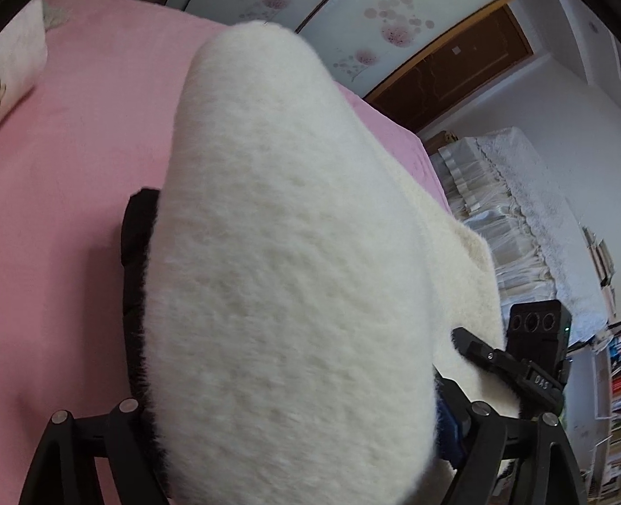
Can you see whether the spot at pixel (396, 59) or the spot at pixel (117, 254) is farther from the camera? the spot at pixel (396, 59)
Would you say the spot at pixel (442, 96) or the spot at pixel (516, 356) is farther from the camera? the spot at pixel (442, 96)
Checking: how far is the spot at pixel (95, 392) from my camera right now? about 21 cm
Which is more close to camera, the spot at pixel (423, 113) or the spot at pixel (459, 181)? the spot at pixel (459, 181)
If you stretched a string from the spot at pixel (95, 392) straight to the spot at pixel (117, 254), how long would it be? about 18 cm
